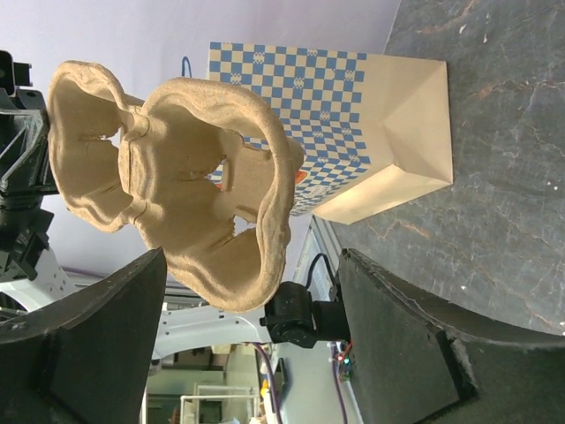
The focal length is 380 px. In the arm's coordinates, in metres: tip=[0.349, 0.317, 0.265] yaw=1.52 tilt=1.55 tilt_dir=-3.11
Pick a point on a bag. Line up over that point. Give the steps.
Bag: pixel (357, 103)
Going straight down, the gripper lands at: (274, 258)
Gap right in the picture ~ -0.129 m, ignoring height (the point only appears right of the landing spot because of the viewpoint)
Gap up in the picture ~ 0.287 m
Picture right, in the arm's axes = (cos(yaw), sin(yaw)) = (cos(1.52), sin(1.52)) = (0.051, 0.999)
Picture up, in the arm's axes = (-sin(yaw), cos(yaw)) = (-0.999, 0.051)
Move = gap right * picture right + gap up * picture up = -0.129 * (0.051, 0.999) + 0.287 * (-0.999, 0.051) = (-0.293, -0.114) m
Goal = tip + move = (0.349, 0.317) + (-0.293, -0.114) = (0.056, 0.203) m
Length of the move = sqrt((-0.293)**2 + (-0.114)**2) = 0.314 m
Lined up already (within 0.02 m)? 0.314 >= 0.02, so no
